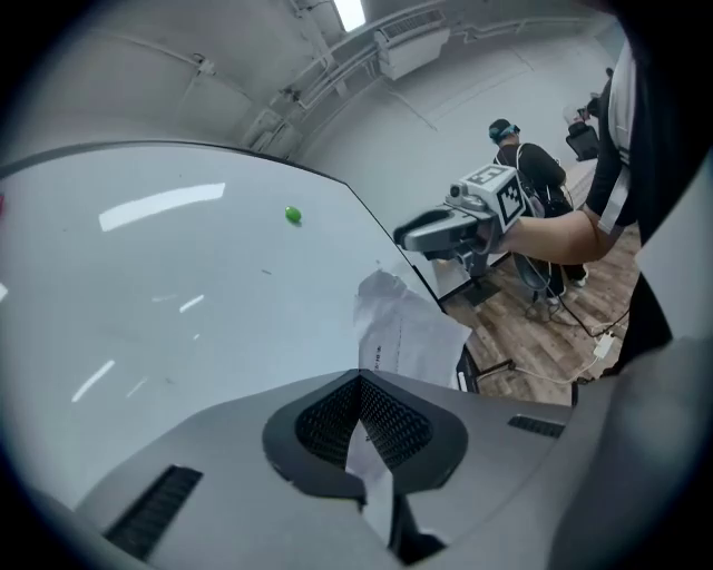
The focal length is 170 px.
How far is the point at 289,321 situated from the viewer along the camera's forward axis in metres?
0.157

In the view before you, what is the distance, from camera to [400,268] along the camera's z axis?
0.650 m

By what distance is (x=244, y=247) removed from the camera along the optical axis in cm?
15.6

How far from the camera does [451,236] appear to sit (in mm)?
188

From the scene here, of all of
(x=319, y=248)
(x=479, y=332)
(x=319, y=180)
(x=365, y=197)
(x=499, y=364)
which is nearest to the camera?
(x=319, y=248)

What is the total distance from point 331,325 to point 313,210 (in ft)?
0.804

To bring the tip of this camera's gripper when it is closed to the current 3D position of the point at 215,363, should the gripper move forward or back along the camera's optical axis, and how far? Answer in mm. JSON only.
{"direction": "back", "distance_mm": 20}

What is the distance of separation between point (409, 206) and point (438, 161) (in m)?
0.708

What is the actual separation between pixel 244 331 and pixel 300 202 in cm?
27.3

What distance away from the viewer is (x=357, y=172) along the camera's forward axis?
6.443 ft

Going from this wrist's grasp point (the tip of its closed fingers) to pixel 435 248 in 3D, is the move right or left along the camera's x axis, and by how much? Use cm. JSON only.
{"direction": "right", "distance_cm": 9.1}

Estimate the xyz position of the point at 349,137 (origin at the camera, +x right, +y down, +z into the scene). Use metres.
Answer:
(-0.087, -1.974, 1.795)

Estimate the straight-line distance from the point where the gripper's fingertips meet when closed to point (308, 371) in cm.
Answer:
6.7

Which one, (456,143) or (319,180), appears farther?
(456,143)

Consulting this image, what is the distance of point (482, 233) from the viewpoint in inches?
7.44

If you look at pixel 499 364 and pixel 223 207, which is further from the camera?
pixel 499 364

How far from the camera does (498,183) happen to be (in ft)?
0.508

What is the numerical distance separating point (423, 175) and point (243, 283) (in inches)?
94.61

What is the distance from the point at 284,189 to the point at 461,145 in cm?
255.9

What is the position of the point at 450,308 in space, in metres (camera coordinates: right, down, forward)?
(1.289, 0.307, 2.106)

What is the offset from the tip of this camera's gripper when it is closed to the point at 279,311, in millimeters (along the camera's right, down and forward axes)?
(-82, -29, 44)

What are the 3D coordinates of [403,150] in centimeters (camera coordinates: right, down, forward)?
(60.9, -172.8, 175.6)

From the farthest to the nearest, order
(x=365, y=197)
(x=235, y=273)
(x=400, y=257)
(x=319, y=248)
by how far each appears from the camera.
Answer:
(x=365, y=197) > (x=400, y=257) > (x=319, y=248) > (x=235, y=273)

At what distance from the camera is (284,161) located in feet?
1.205

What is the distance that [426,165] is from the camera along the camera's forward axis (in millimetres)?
1772

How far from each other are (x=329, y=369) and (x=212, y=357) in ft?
0.353

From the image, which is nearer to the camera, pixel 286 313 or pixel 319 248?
pixel 286 313
